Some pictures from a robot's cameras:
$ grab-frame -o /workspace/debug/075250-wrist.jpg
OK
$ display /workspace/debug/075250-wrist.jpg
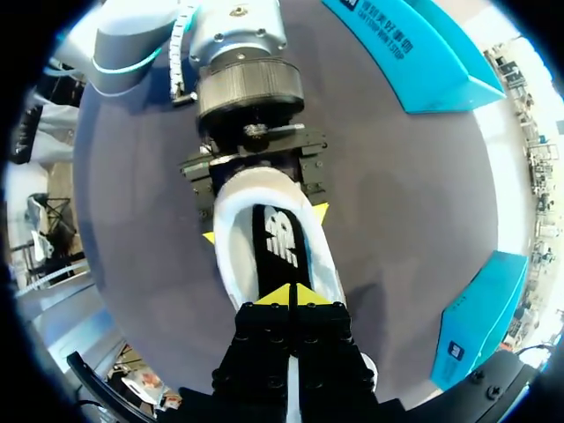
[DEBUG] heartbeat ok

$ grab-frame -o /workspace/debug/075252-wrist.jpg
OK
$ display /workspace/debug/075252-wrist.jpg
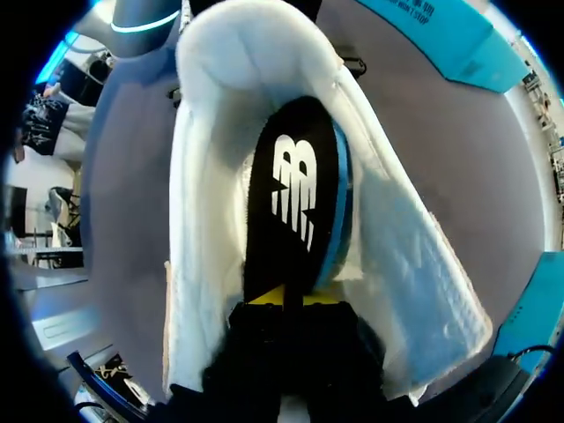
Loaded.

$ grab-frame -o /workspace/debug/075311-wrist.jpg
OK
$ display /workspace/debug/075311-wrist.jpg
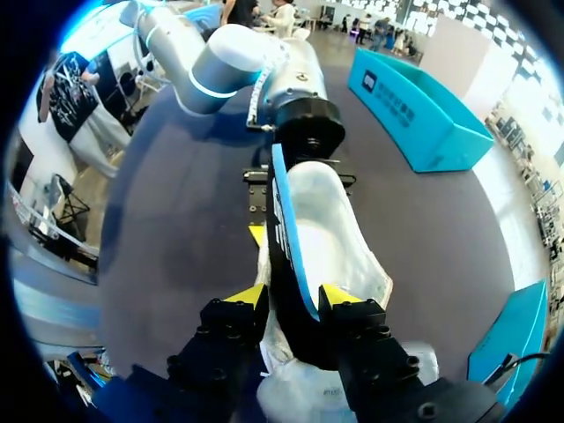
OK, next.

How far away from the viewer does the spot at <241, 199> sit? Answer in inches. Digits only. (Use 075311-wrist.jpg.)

10.2

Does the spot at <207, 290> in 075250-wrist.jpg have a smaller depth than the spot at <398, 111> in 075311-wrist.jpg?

yes

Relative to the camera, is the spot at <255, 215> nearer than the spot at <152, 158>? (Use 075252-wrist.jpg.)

yes

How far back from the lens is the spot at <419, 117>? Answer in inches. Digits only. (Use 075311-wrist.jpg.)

10.1

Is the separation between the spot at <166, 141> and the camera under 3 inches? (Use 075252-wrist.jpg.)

no

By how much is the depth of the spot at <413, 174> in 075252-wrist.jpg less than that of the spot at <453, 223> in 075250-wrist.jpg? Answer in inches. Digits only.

4.7

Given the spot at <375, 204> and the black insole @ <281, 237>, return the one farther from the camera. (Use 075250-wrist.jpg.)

spot at <375, 204>

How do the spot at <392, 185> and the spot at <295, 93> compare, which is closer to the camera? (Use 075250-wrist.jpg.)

spot at <295, 93>

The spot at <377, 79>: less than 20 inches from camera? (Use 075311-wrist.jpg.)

yes

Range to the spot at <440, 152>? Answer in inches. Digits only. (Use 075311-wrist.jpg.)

10.1

